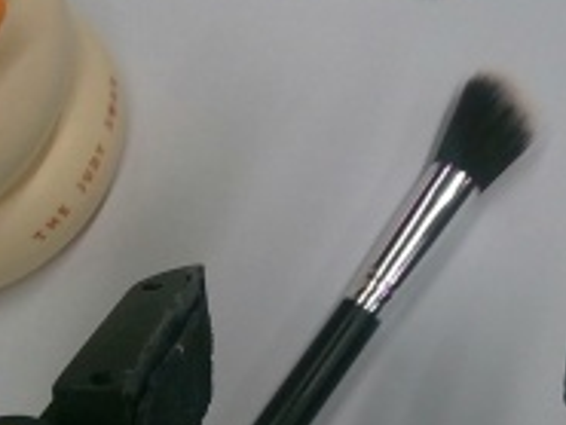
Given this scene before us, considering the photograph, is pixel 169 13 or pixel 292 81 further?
pixel 169 13

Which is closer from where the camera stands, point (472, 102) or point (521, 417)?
point (521, 417)

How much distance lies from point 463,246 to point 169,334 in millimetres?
119

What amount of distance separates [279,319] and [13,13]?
0.324ft

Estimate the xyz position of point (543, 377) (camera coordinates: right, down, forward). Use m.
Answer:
(0.068, 0.043, 0.165)

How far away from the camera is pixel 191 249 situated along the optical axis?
0.20m

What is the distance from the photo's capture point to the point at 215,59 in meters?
0.23

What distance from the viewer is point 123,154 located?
217mm

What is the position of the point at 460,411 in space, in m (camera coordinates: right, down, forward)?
(0.046, 0.051, 0.165)

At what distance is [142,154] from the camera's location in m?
0.22

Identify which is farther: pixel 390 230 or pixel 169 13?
pixel 169 13

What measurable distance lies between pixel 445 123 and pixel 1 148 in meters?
0.12

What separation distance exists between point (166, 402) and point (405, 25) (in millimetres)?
172

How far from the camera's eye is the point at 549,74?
203 millimetres

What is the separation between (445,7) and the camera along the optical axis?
220 millimetres

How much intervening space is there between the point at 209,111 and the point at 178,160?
19 millimetres

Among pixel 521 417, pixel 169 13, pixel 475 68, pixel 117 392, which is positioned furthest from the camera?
pixel 169 13

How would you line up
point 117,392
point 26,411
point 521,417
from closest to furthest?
1. point 117,392
2. point 521,417
3. point 26,411

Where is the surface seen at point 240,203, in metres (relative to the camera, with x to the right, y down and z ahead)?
(-0.012, -0.002, 0.202)

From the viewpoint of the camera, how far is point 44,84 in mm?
167

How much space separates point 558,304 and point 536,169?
0.135 ft

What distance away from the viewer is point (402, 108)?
0.678 feet

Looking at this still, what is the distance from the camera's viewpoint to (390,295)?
18.2 cm
